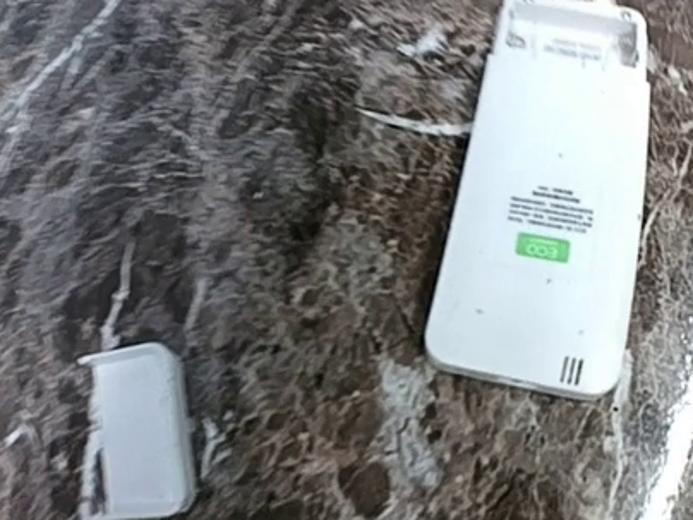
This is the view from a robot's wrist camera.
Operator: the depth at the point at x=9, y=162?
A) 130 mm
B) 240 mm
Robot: B
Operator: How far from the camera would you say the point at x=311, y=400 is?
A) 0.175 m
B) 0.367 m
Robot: A
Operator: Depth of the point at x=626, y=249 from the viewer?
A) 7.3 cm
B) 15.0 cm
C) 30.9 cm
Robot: B
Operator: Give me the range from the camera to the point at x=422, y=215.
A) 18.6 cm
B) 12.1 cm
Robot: A
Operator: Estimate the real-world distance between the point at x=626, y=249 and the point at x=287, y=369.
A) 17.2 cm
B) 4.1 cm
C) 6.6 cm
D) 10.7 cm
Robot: D
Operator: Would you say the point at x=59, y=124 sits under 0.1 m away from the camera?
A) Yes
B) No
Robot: B
